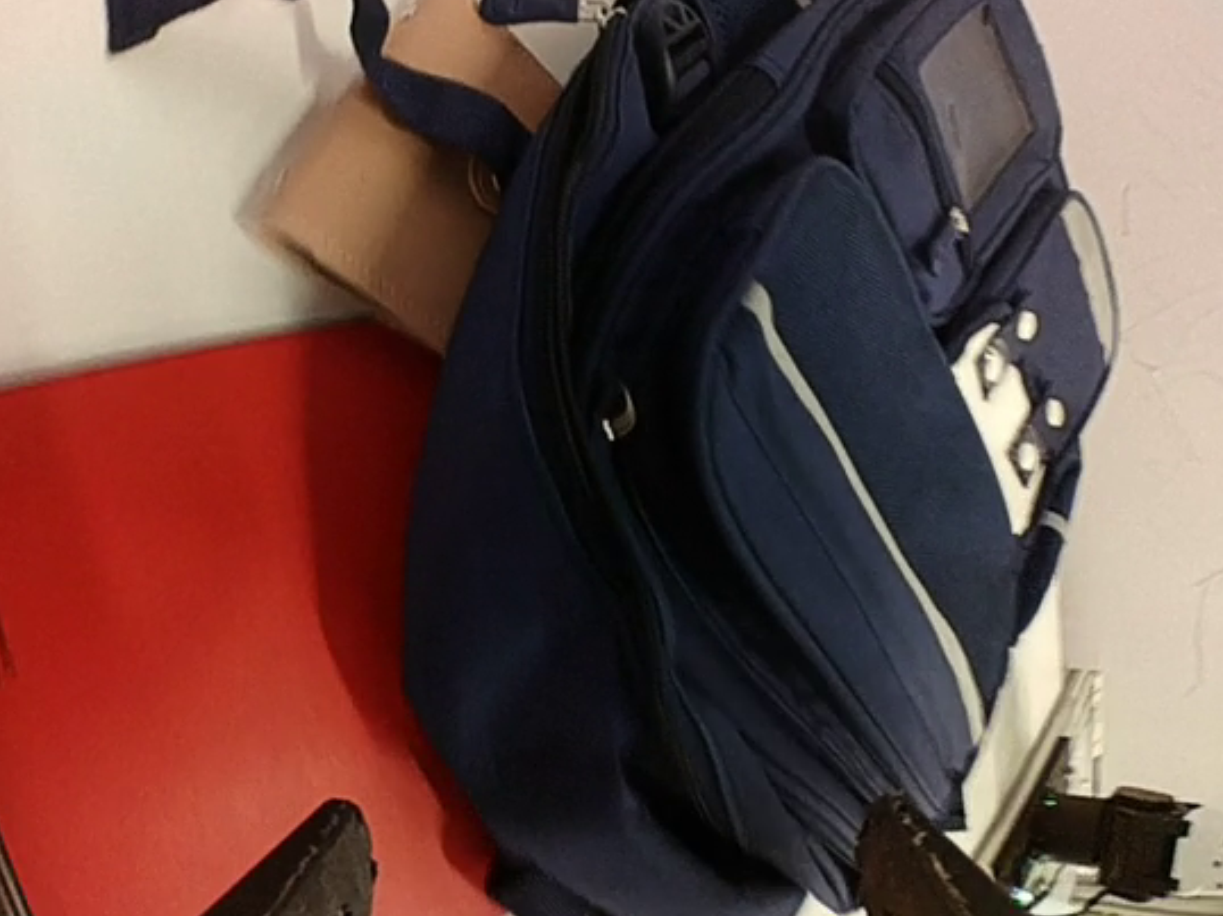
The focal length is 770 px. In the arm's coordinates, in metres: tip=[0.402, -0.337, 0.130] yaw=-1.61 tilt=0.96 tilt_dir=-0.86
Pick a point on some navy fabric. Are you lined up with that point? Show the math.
Navy fabric: at (724, 583)
Spot straight below the gripper: (297, 705)
Error right in the image ~ 0.075 m
Error up in the image ~ 0.032 m
Image right, in the arm's axes = (cos(yaw), sin(yaw)) = (cos(-1.61), sin(-1.61)) = (-0.039, -0.999)
Image up, in the arm's axes = (-sin(yaw), cos(yaw)) = (0.999, -0.039)
Move = error right * image right + error up * image up = 0.075 * (-0.039, -0.999) + 0.032 * (0.999, -0.039) = (0.029, -0.076) m
New position = tip + move = (0.402, -0.337) + (0.029, -0.076) = (0.431, -0.413) m
Length of the move = sqrt(0.029**2 + (-0.076)**2) = 0.081 m
Lined up (within 0.02 m)? 0.081 >= 0.02, so no
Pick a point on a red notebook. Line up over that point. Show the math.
Red notebook: at (162, 539)
Spot straight below the gripper: (297, 705)
Error right in the image ~ -0.034 m
Error up in the image ~ 0.039 m
Image right, in the arm's axes = (cos(yaw), sin(yaw)) = (cos(-1.61), sin(-1.61)) = (-0.039, -0.999)
Image up, in the arm's axes = (-sin(yaw), cos(yaw)) = (0.999, -0.039)
Move = error right * image right + error up * image up = -0.034 * (-0.039, -0.999) + 0.039 * (0.999, -0.039) = (0.040, 0.032) m
New position = tip + move = (0.402, -0.337) + (0.040, 0.032) = (0.442, -0.305) m
Length of the move = sqrt(0.040**2 + 0.032**2) = 0.051 m
Lined up before the move (within 0.02 m)? 0.051 >= 0.02, so no
